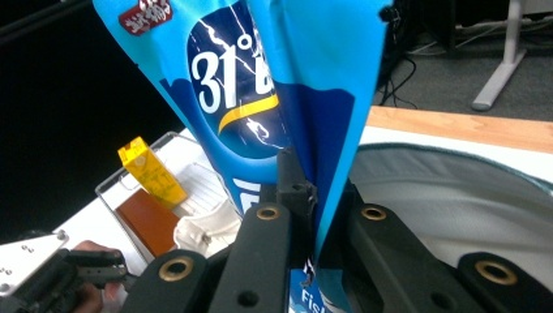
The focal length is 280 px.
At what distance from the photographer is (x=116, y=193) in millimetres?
572

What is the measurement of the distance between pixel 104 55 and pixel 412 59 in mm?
1688

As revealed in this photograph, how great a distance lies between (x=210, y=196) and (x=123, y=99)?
0.921 meters

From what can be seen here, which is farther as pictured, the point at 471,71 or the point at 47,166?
the point at 471,71

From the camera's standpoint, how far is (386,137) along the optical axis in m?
0.401

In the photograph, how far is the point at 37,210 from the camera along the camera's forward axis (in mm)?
1075

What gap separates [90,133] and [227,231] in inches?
43.69

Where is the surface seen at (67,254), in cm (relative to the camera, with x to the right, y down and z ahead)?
(-22.6, 10.7, 30.5)

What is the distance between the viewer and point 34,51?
3.122 feet

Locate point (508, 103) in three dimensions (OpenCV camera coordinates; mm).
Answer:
(1000, -226, 1212)

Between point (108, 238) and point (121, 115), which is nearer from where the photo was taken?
point (108, 238)

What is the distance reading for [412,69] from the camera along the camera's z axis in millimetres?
1688

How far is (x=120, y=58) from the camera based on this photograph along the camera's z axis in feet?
3.629

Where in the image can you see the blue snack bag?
[307,98]

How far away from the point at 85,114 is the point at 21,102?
0.185 meters

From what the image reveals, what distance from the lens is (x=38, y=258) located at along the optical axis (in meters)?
0.255

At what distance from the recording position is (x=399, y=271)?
2.11 inches

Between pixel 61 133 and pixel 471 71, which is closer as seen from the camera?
pixel 61 133
